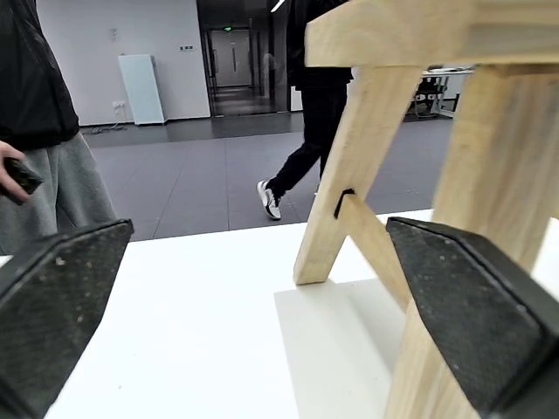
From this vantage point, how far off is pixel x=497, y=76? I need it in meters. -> 0.086 m
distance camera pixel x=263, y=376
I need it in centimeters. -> 21.6 cm
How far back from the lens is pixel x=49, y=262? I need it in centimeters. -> 6.1 cm
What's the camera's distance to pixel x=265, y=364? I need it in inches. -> 8.9 in
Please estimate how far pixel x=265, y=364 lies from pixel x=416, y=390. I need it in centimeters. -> 12.8 cm
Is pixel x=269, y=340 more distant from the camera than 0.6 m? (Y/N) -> N
